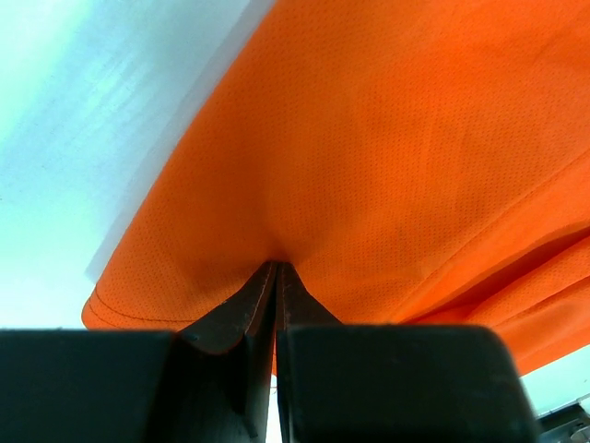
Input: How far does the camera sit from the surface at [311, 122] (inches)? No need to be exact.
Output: Close to 4 in.
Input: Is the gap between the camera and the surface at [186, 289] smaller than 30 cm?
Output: Yes
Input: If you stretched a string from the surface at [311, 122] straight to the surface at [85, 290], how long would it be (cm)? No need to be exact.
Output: ~11 cm
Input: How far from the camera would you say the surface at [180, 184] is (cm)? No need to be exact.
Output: That's 11 cm.
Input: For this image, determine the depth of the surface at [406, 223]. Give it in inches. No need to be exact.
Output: It's about 5 in away.
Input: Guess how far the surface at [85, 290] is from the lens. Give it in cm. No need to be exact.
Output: Roughly 14 cm from the viewpoint.
